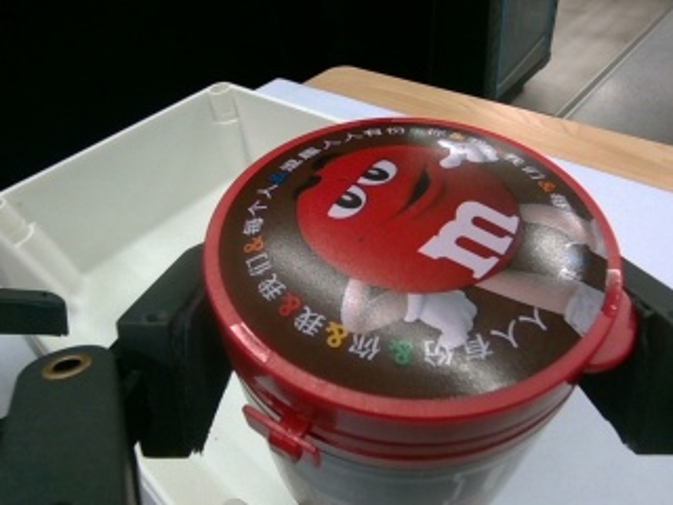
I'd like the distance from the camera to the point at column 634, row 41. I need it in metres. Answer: 1.978 metres.
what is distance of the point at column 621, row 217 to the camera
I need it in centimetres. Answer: 30.4 centimetres.
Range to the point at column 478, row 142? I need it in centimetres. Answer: 9.6 centimetres.
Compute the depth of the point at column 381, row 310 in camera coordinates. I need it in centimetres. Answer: 6.8 centimetres.
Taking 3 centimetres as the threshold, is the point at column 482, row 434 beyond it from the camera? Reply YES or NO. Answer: YES.
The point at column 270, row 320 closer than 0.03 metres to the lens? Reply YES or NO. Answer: NO.
